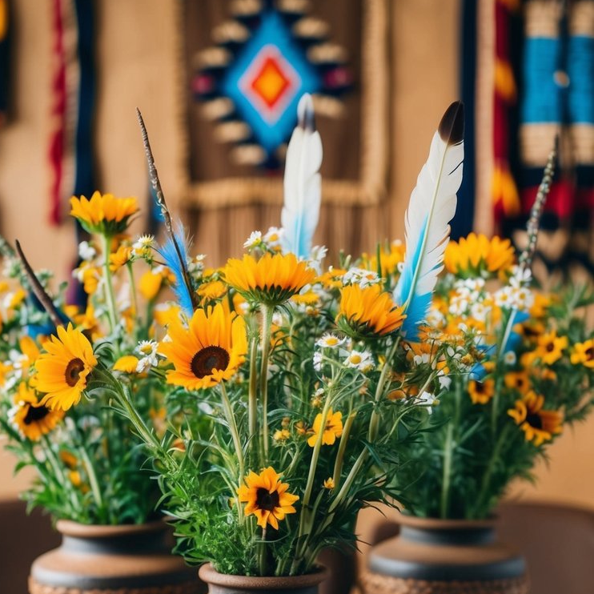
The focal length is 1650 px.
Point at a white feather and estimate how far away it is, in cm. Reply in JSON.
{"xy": [431, 218], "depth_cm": 118.5}
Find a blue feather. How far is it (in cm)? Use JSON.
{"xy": [178, 266], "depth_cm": 116.9}
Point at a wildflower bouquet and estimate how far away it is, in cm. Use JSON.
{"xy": [286, 373], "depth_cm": 124.3}
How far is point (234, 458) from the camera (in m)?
1.202
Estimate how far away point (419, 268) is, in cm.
118.8
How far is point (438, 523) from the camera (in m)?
1.437
